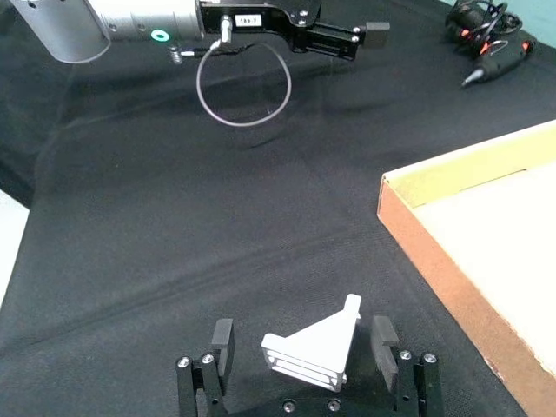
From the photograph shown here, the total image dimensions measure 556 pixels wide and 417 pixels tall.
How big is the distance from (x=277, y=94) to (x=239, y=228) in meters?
0.196

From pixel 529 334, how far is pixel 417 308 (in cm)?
5.8

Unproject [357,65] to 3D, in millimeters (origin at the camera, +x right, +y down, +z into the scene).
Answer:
(99, -178, 422)

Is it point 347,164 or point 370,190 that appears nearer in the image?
point 370,190

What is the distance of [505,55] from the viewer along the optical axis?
0.364 metres

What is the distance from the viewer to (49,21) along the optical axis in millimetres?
259

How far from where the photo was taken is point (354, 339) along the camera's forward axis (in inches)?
7.62

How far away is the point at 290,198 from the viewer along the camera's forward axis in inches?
10.81

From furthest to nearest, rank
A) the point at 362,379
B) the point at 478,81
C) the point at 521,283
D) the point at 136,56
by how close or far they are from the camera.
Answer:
the point at 136,56
the point at 478,81
the point at 521,283
the point at 362,379

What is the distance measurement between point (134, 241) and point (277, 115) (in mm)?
192

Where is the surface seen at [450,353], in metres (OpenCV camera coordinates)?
(0.093, 0.078, 0.183)

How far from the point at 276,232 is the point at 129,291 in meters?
0.109

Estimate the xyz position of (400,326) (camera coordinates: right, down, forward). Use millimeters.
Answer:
(71, 67, 196)

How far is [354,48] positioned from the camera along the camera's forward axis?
26.1cm

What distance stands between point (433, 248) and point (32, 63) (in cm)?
88.0

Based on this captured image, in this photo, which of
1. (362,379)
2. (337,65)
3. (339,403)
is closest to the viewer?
(339,403)

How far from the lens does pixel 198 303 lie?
0.218m

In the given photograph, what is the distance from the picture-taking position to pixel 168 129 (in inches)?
14.19

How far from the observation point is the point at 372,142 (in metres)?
0.316

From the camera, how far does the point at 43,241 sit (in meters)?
0.267

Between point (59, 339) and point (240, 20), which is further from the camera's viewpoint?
point (240, 20)

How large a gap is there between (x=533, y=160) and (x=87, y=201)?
0.368 metres

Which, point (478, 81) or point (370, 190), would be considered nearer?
point (370, 190)
